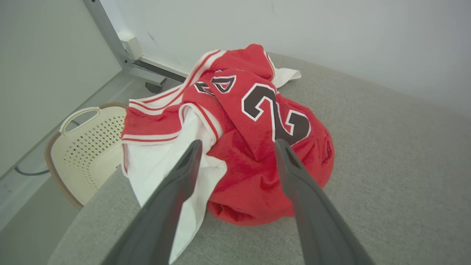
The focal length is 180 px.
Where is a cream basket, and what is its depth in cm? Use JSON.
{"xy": [85, 147], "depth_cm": 54.7}
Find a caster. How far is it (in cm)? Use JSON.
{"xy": [152, 87], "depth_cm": 75.3}
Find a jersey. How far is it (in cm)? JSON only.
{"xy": [258, 165], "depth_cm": 18.2}
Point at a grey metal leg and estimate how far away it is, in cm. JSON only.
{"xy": [110, 37], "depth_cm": 63.3}
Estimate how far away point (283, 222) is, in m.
0.171
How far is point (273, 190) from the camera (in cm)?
16.7
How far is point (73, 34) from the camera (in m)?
0.540
